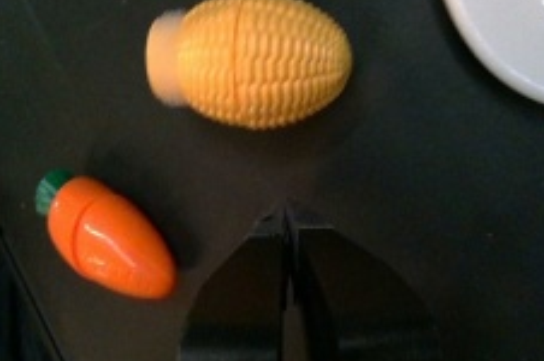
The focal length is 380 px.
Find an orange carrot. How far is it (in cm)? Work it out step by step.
Location: (99, 232)
Endpoints: (45, 178), (160, 294)
Size in the image = √((160 − 45)² + (294 − 178)²) = 163 px
Physical size ≈ 7.6 cm
Depth = focal length × physical size ÷ size in the image = 380 × 7.6 ÷ 163 = 17.7 cm
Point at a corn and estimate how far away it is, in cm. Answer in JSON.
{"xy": [244, 58], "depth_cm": 12.8}
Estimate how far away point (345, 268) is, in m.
0.092
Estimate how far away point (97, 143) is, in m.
0.205
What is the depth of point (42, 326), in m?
0.249
